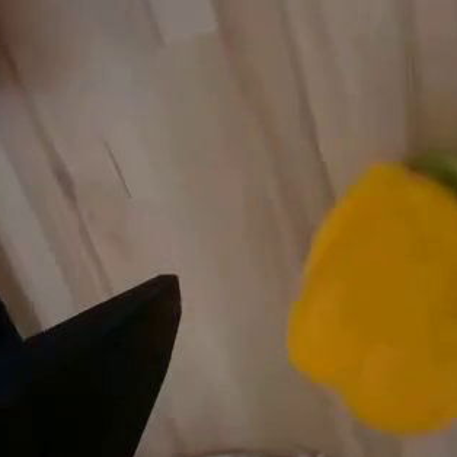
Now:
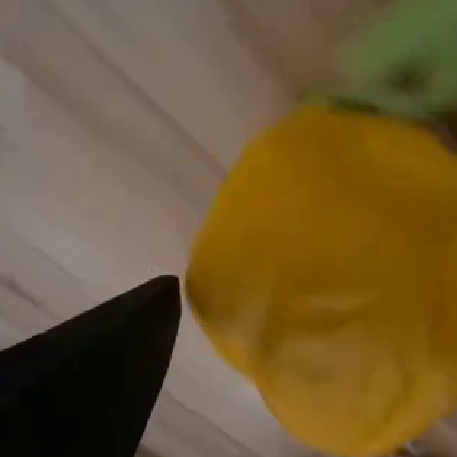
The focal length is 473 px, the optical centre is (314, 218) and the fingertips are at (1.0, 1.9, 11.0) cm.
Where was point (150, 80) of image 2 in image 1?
[315, 78]
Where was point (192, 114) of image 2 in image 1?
[330, 120]
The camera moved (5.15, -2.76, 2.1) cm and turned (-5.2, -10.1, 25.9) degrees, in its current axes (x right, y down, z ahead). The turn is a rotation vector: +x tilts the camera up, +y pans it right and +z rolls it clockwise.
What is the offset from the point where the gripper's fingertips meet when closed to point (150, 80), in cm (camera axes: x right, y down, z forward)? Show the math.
In image 1: (315, 78)
Lens distortion: small
With the camera's turn undone = (315, 78) rotated by (5.2, 10.1, -25.9) degrees = (324, 26)
Shift in x = 324 - 150 = 174 px
Pixels from centre = 324 - 314 = 10 px
Depth = (focal length × move right - pixels from centre × move ahead) / shift = (473 × 5.15 - 10 × 2.1) / 174 = (2435.95 - 21) / 174 = 2414.95 / 174 = 13.9 cm
Right of the camera = (x - centre x) × depth / focal length = (150 - 314) × 13.9 / 473 = -4.8 cm
Down from the camera = (y - centre y) × depth / focal length = (80 - 218) × 13.9 / 473 = -4.1 cm
From the fingertips = (right, down, depth) - fingertips = (-4.8, -4.1, 13.9) - (1.0, 1.9, 11.0) = (-5.8, -6.0, 2.9) cm
Would closing now pinch that exact spot? no
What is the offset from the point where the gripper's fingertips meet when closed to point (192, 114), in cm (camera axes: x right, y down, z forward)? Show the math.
In image 1: (330, 120)
Lens distortion: small
With the camera's turn undone = (330, 120) rotated by (5.2, 10.1, -25.9) degrees = (357, 58)
Shift in x = 357 - 192 = 165 px
Pixels from centre = 357 - 314 = 43 px
Depth = (focal length × move right - pixels from centre × move ahead) / shift = (473 × 5.15 - 43 × 2.1) / 165 = (2435.95 - 90.3) / 165 = 2345.65 / 165 = 14.2 cm
Right of the camera = (x - centre x) × depth / focal length = (192 - 314) × 14.2 / 473 = -3.7 cm
Down from the camera = (y - centre y) × depth / focal length = (114 - 218) × 14.2 / 473 = -3.1 cm
From the fingertips = (right, down, depth) - fingertips = (-3.7, -3.1, 14.2) - (1.0, 1.9, 11.0) = (-4.7, -5.0, 3.2) cm
Would closing now pinch that exact spot? no
